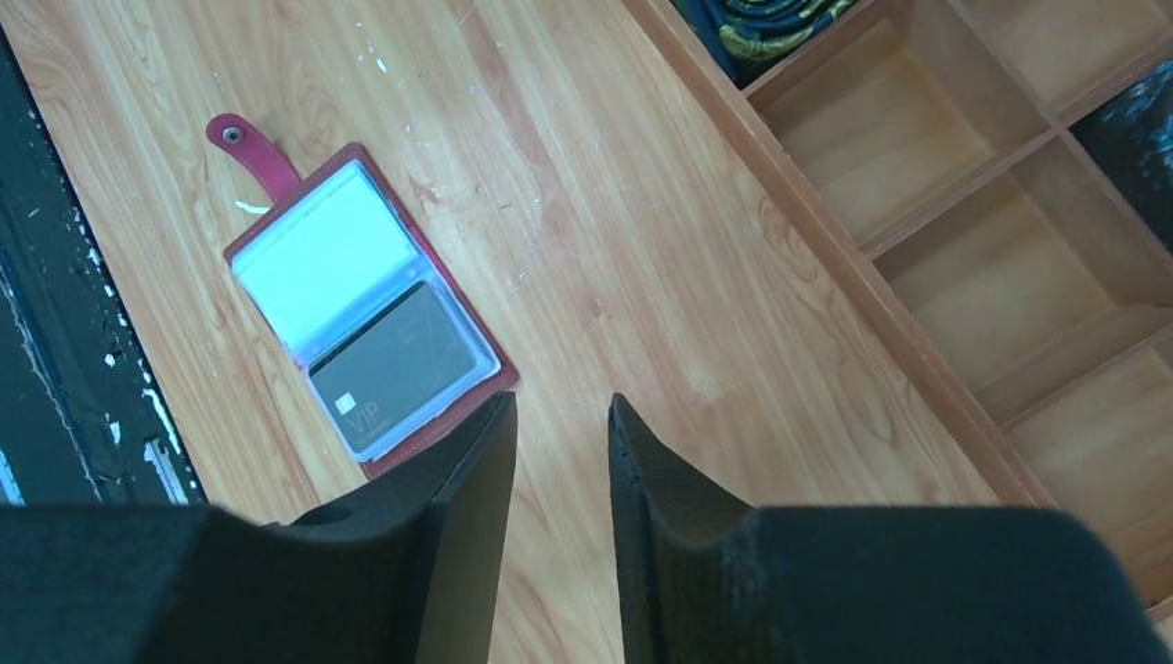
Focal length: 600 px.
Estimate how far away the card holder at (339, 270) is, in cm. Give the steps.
True size ≈ 10.0 cm
Edge pixels: (265, 320), (411, 220)
Apparent size = √((411 - 265)² + (320 - 220)²) = 177 px
Depth = focal length × true size / apparent size = 600 × 10.0 / 177 = 33.9 cm
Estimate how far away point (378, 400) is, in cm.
31.3
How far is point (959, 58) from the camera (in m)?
0.244
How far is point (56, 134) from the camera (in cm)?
36.2
